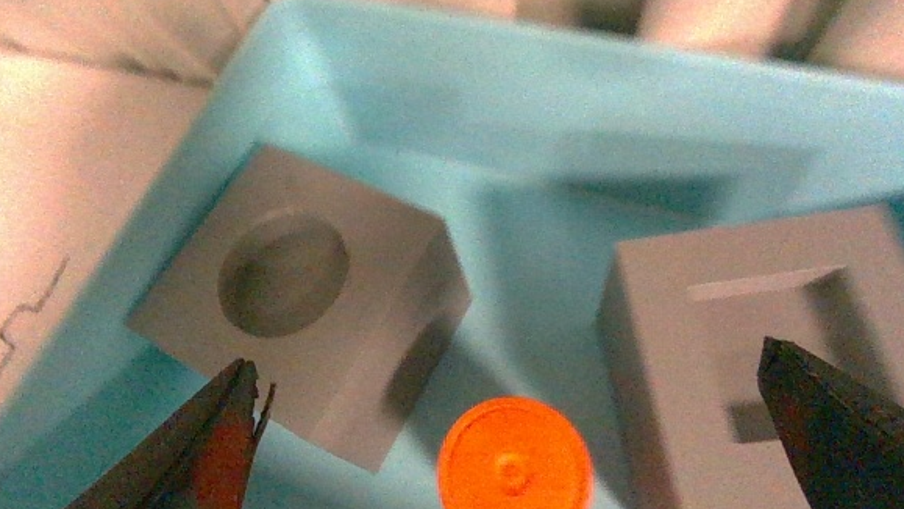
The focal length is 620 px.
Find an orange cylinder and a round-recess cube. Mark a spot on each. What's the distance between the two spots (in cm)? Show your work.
Orange cylinder: pixel (514, 476), depth ~ 18.3 cm
Round-recess cube: pixel (306, 295), depth ~ 22.6 cm
Gap across the image ~ 8.5 cm
Depth gap = 22.6 - 18.3 = 4.3 cm
Total distance = sqrt(gap across the image**2 + depth gap**2) = sqrt(8.5**2 + 4.3**2) = 9.5 cm
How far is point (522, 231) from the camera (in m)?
0.31
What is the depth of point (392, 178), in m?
0.33
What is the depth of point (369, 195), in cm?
23.7
